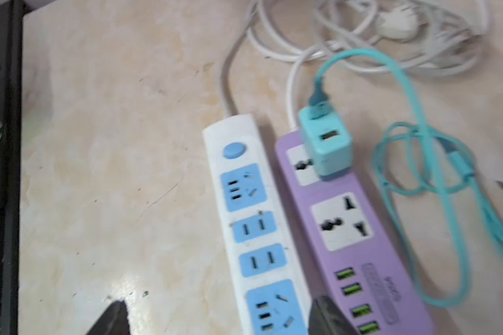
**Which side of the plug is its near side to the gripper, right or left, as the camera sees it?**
Left

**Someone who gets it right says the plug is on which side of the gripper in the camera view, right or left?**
Right

